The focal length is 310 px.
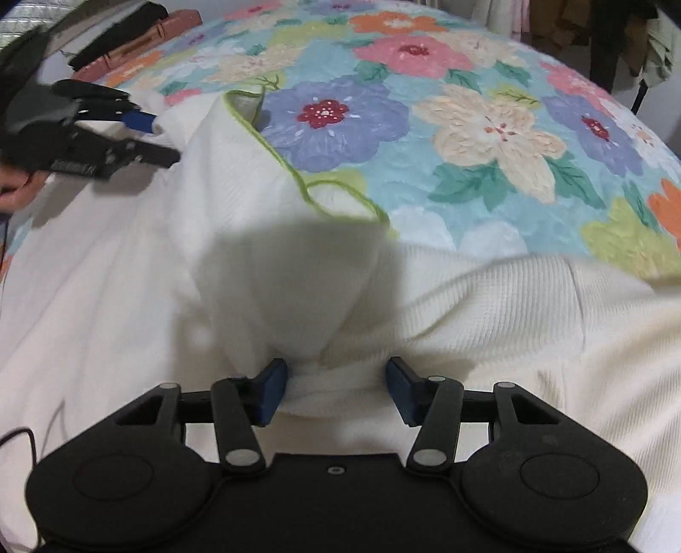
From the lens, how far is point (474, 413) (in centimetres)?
8.5

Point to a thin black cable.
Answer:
(32,446)

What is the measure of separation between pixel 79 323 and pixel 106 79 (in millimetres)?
778

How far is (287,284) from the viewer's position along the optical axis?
127 mm

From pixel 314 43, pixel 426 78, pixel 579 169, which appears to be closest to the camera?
pixel 579 169

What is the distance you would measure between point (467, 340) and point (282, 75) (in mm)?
379

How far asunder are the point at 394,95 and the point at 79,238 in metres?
0.354

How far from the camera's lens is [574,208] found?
0.667ft

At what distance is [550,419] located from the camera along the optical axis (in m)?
0.066

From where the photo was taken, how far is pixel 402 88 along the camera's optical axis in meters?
0.286

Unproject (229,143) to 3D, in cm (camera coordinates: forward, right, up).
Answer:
(14.1, -5.2, 7.8)

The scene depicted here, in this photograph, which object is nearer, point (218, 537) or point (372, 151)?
point (218, 537)

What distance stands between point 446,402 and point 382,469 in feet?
0.111

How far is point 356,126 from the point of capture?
0.258 m

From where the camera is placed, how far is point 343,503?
46mm

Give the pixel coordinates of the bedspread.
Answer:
(489, 127)

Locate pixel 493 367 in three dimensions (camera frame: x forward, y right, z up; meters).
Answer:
(0.138, 0.078, -0.034)

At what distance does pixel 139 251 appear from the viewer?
216 mm

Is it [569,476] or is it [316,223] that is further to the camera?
[316,223]
